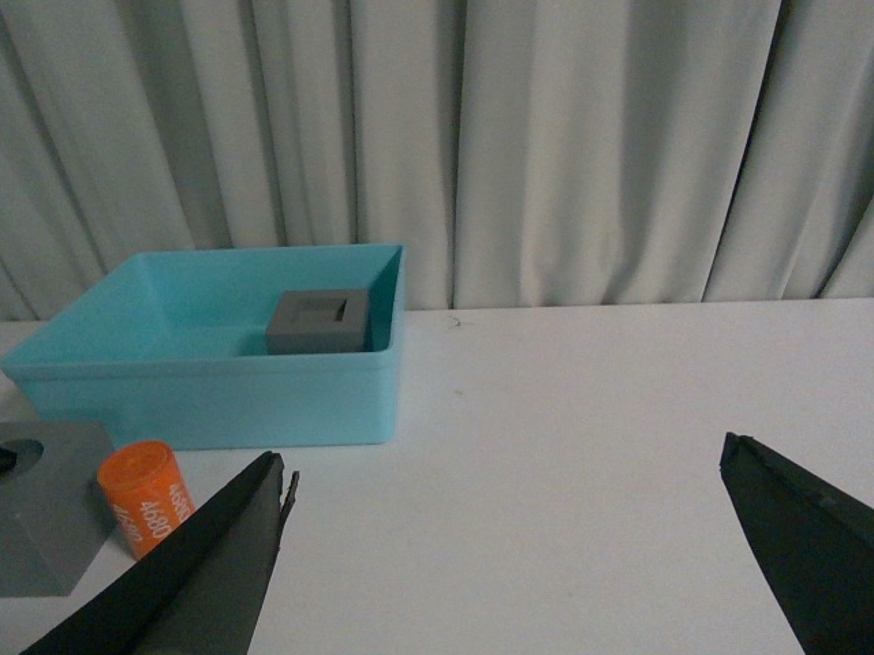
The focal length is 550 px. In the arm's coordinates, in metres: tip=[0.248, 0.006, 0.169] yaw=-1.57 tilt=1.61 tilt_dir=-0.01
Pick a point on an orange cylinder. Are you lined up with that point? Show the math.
Orange cylinder: pixel (144, 494)
Where the gripper would land if lowered straight down: below the image
Gap right in the image ~ -0.202 m
Gap up in the image ~ 0.181 m
Image right, in the arm's axes = (cos(yaw), sin(yaw)) = (cos(-1.57), sin(-1.57)) = (0.001, -1.000)
Image up, in the arm's axes = (-sin(yaw), cos(yaw)) = (1.000, 0.001)
Move = gap right * image right + gap up * image up = -0.202 * (0.001, -1.000) + 0.181 * (1.000, 0.001) = (0.181, 0.202) m
Goal = tip + move = (0.248, 0.006) + (0.181, 0.202) = (0.429, 0.208) m
Distance to move = sqrt(0.181**2 + 0.202**2) = 0.271 m
Lined up (within 0.02 m)? 0.271 >= 0.02, so no
